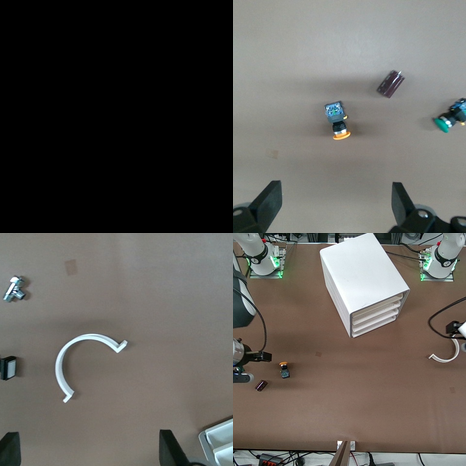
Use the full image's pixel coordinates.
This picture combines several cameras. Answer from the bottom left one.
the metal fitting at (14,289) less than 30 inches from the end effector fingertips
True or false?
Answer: True.
